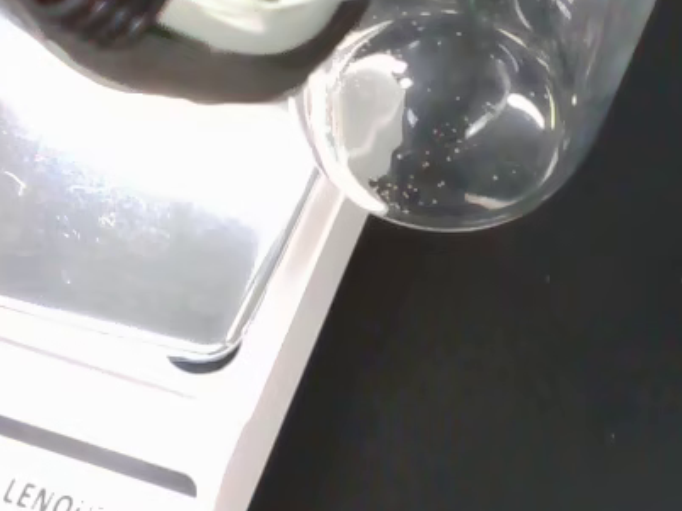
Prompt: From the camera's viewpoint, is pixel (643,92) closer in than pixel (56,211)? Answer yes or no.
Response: no

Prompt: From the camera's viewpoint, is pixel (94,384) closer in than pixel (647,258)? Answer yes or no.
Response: yes

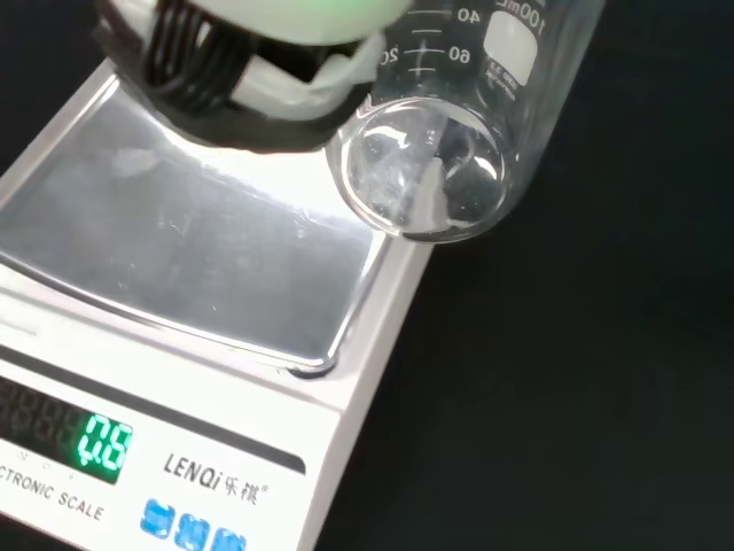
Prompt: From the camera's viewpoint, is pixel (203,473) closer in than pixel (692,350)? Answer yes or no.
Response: yes

